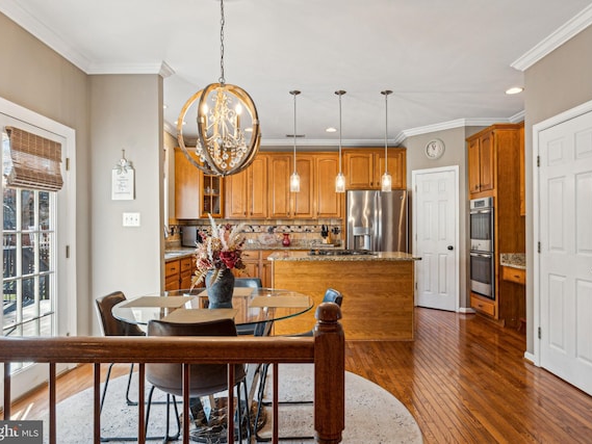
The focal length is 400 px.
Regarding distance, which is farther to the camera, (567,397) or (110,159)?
(110,159)

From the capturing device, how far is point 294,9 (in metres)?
2.69

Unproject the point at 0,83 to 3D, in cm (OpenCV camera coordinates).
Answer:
(-187, -88, 256)

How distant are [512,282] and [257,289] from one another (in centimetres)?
324

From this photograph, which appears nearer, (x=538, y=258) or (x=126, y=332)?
(x=126, y=332)

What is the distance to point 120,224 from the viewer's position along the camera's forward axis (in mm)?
3569

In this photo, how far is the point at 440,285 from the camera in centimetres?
567

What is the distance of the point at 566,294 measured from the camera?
2.99 metres

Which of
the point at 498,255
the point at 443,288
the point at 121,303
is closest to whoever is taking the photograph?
the point at 121,303

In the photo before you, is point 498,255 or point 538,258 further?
point 498,255

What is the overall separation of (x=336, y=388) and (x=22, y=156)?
2.72 m

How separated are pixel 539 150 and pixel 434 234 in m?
2.58

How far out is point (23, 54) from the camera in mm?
2770

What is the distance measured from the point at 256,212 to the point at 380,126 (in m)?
2.33

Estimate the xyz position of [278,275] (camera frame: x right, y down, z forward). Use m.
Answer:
(-0.18, 0.55, 4.15)

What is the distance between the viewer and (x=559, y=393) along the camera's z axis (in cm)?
278

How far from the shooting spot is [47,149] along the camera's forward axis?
117 inches

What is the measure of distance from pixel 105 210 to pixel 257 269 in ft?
9.37

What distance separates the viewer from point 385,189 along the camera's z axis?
4096 millimetres

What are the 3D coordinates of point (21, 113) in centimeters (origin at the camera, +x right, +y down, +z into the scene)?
(-185, -73, 272)

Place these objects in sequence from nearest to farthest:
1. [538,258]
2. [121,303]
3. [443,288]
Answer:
[121,303] < [538,258] < [443,288]

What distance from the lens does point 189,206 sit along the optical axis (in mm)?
6229

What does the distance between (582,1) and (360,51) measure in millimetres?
1533
